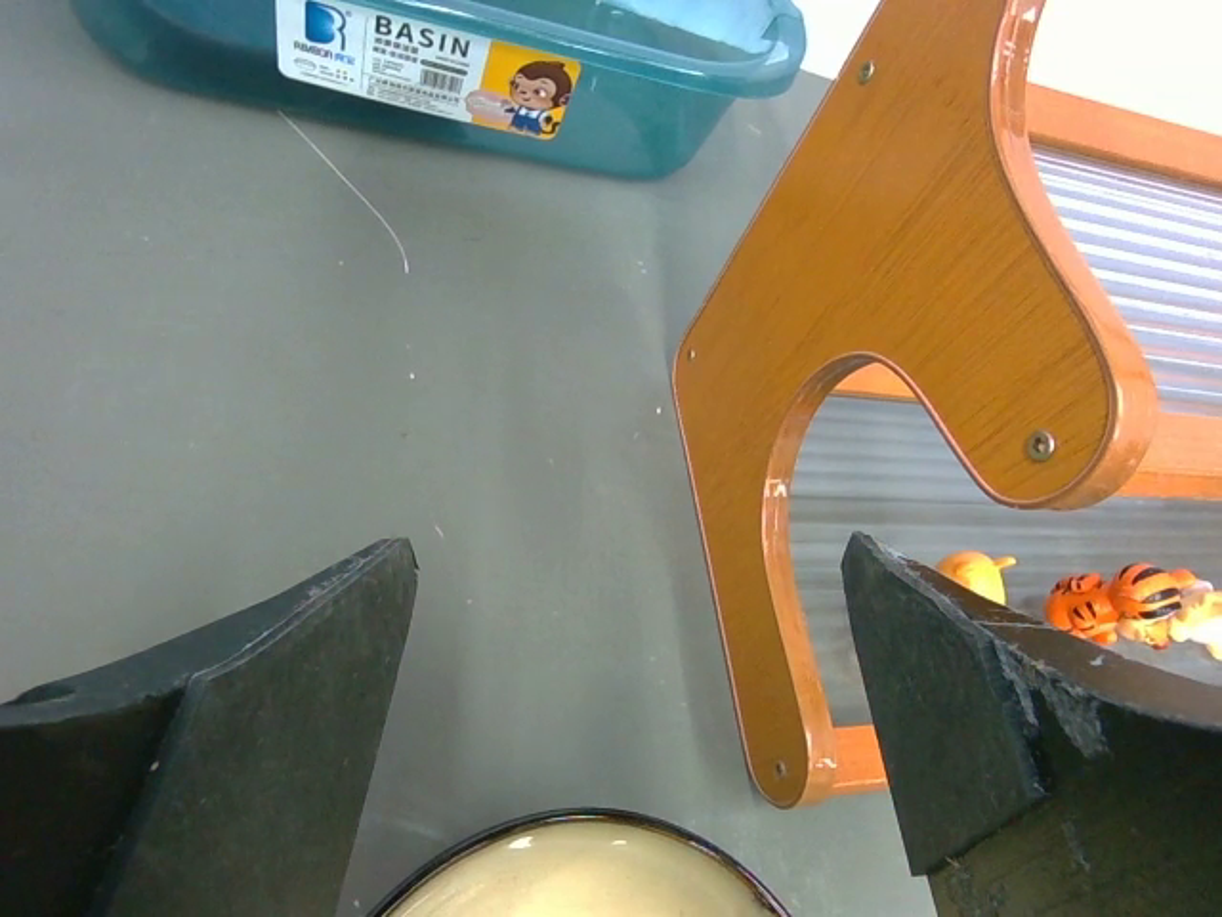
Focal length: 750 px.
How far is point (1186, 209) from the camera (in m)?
0.247
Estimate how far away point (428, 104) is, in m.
0.338
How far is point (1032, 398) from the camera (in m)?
0.156
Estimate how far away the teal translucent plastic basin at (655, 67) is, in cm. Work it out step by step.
Actual span ≈ 28.0 cm
Edges: (180, 88), (783, 88)
Span in pixels = 783 - 180 = 603 px
Depth = focal length × actual span / span in pixels = 750 × 28.0 / 603 = 34.8 cm
